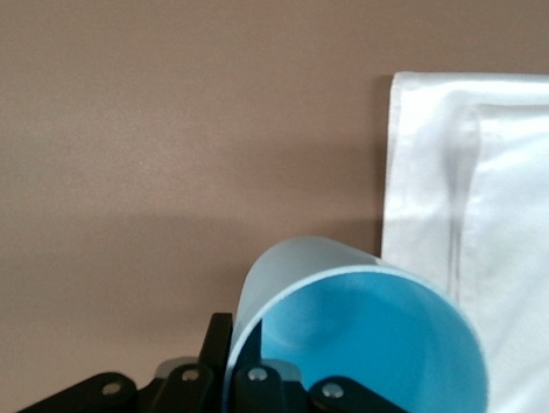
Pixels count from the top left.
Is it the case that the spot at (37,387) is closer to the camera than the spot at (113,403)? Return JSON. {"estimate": false}
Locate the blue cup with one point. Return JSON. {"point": [359, 354]}
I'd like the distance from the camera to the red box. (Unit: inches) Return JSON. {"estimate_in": null}
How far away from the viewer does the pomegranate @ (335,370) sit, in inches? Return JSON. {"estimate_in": null}
